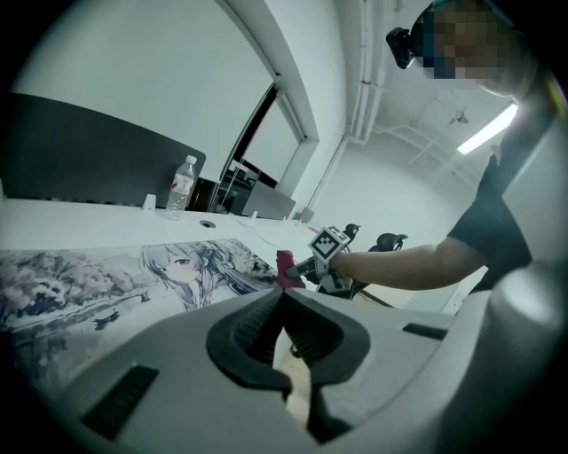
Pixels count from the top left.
The spot at pixel (327, 174) sits 2.44 m from the camera.
Of the pair the spot at pixel (339, 176) and the spot at pixel (311, 183), the one farther out is the spot at pixel (339, 176).
The estimated depth of the spot at pixel (365, 171) from the camera is 2.30 m.
The spot at pixel (340, 154) has a depth from the camera of 2.40 m.
Along the camera's viewing axis, the spot at pixel (265, 108) is 0.81 m out.
The camera is separated from the spot at pixel (274, 285) by 0.38 m.
The 3D distance between the spot at pixel (311, 183) and the spot at pixel (340, 154) comes to 1.16 m.
